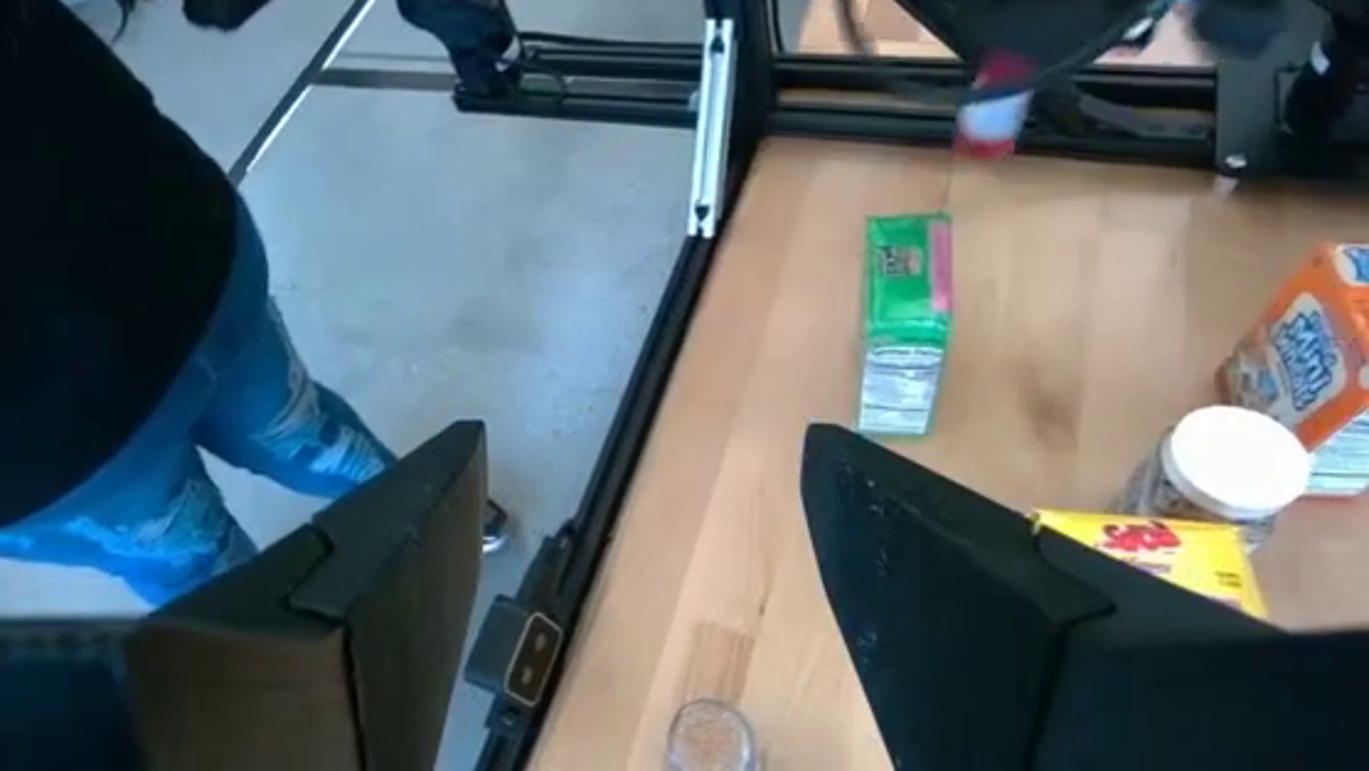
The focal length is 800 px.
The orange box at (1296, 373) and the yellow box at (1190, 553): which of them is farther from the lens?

I think the orange box.

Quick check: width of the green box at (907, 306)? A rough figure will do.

I'd put it at 4 centimetres.

